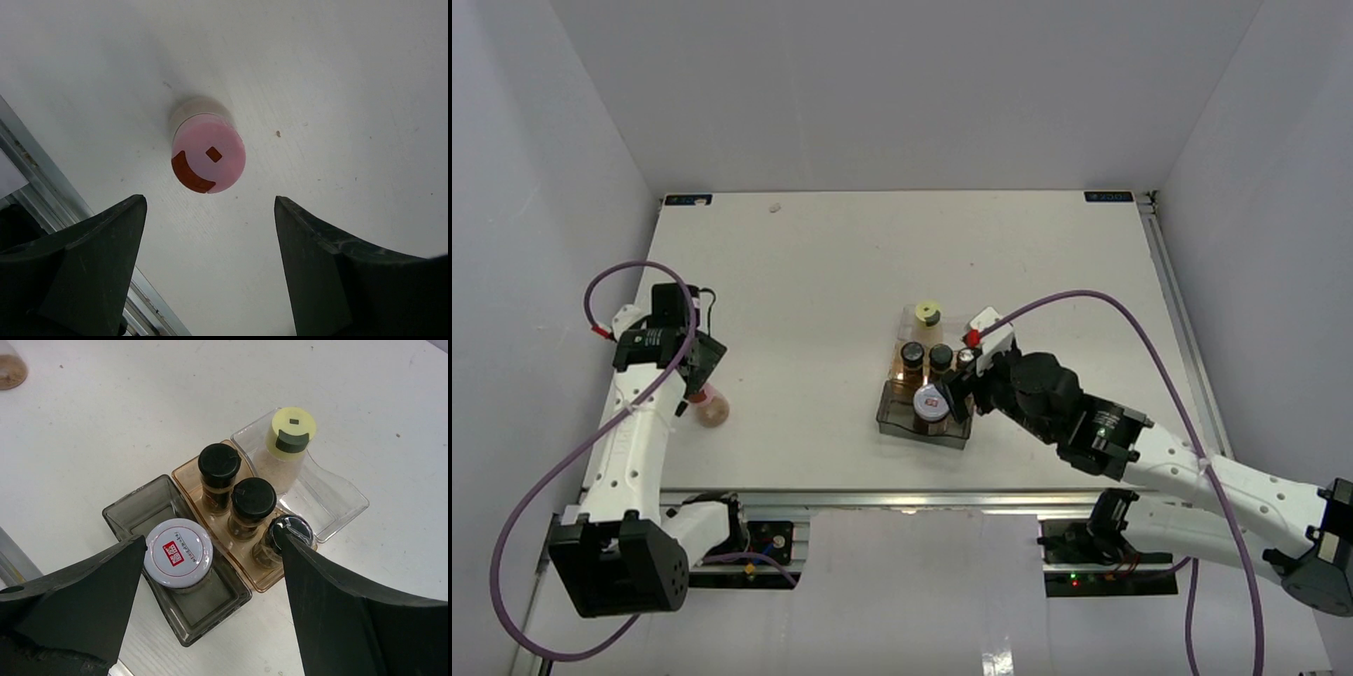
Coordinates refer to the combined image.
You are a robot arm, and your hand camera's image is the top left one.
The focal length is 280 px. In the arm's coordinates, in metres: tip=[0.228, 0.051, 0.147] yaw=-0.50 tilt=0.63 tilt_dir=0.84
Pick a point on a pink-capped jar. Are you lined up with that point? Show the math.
Pink-capped jar: at (208, 155)
Spot straight below the gripper: (204, 185)
Offset right in the picture ≈ 0.004 m
Offset up in the picture ≈ 0.020 m
Picture right, in the arm's axes = (cos(yaw), sin(yaw)) = (cos(-0.50), sin(-0.50)) = (0.878, -0.479)
Picture up, in the arm's axes = (-sin(yaw), cos(yaw)) = (0.479, 0.878)
Move = offset right × picture right + offset up × picture up = 0.004 × (0.878, -0.479) + 0.020 × (0.479, 0.878) = (0.013, 0.016) m
Target = tip + move = (0.228, 0.051) + (0.013, 0.016) = (0.241, 0.067) m
Length of the move = √(0.013² + 0.016²) = 0.021 m
Lined up (within 0.02 m)? 0.021 ≥ 0.02, so no
